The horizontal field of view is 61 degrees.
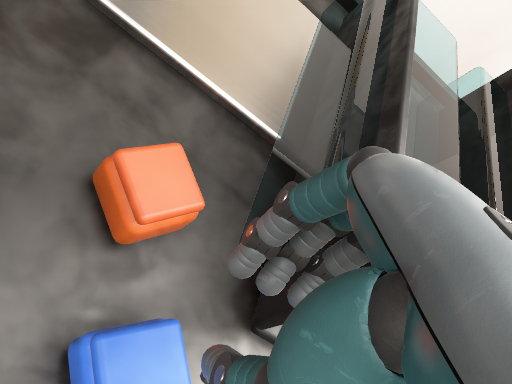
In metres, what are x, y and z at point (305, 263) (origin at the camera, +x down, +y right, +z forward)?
(0.033, 0.023, 0.204)

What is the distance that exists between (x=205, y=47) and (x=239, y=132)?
0.267 ft

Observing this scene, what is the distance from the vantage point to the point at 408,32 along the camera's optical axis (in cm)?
38.4

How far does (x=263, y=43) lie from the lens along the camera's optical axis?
446 millimetres

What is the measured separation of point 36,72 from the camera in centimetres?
30.1

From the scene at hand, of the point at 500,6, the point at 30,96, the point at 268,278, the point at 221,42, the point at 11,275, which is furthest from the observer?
the point at 500,6

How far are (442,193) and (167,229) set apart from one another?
0.212m

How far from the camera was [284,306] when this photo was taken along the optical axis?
0.943 ft

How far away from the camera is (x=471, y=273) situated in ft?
0.273

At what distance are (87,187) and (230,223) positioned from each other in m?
0.112

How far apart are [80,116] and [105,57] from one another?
0.061 metres

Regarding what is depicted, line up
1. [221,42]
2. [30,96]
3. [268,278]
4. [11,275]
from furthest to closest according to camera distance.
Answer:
[221,42] > [30,96] > [11,275] > [268,278]

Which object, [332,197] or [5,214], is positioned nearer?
[332,197]

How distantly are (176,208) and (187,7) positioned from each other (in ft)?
0.717

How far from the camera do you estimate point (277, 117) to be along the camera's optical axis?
1.354 feet

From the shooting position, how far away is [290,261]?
203mm

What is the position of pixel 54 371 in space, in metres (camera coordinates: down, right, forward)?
(0.097, -0.109, 0.238)

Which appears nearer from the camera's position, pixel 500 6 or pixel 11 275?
pixel 11 275

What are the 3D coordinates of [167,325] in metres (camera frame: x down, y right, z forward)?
(0.073, -0.048, 0.239)

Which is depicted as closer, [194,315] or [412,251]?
[412,251]

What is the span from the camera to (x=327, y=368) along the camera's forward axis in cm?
9.9

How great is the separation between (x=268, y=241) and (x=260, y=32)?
12.67 inches

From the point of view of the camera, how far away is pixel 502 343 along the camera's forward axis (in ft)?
0.235
